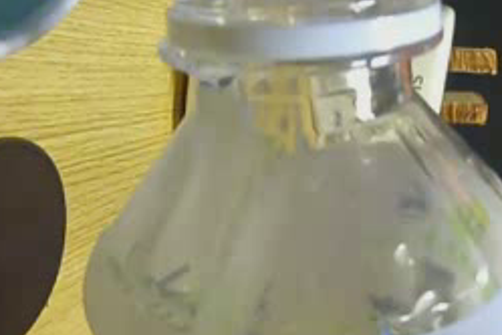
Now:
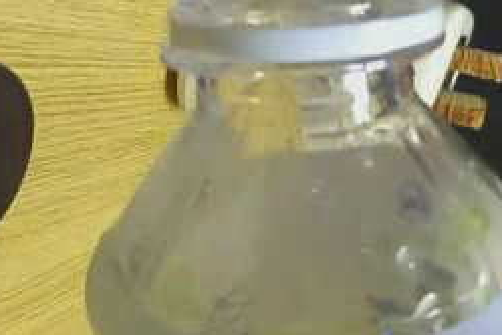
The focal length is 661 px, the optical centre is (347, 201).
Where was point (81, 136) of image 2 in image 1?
[108, 199]
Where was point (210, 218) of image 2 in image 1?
moved
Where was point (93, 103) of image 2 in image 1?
[113, 165]
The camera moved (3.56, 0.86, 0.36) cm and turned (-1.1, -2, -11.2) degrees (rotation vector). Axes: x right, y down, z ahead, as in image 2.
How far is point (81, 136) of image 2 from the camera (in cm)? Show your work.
In image 1: (108, 199)
Lens distortion: too large to triangulate
Depth by eye ~ 37.0 cm
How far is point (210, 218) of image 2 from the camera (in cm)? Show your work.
In image 1: it moved, so can't triangulate
Depth by eye ~ 7.4 cm
